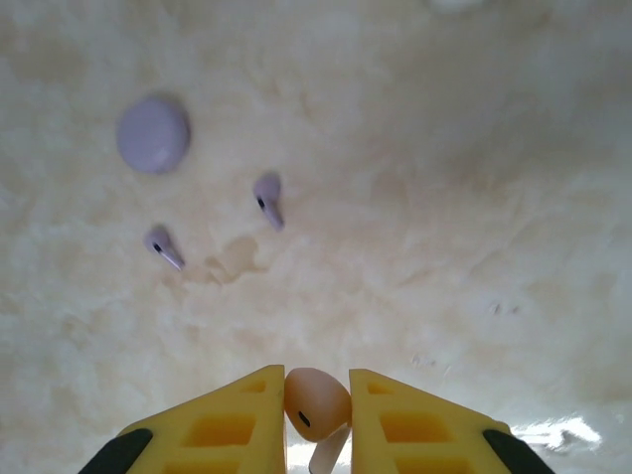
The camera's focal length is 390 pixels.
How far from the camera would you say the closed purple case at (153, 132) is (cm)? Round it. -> Approx. 25cm.
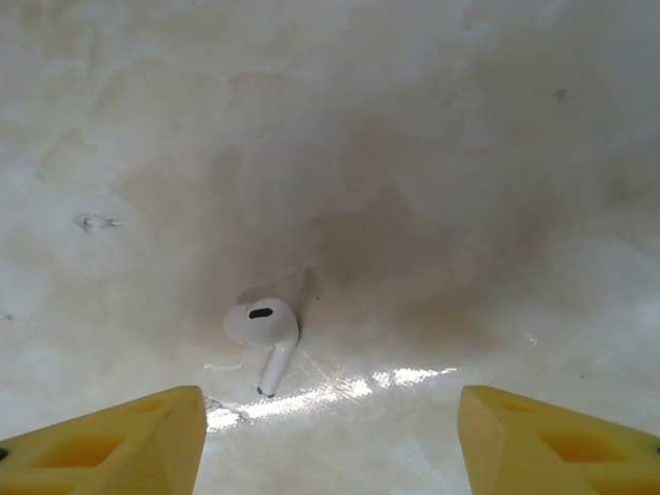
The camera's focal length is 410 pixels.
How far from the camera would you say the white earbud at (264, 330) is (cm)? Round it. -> Approx. 13cm.
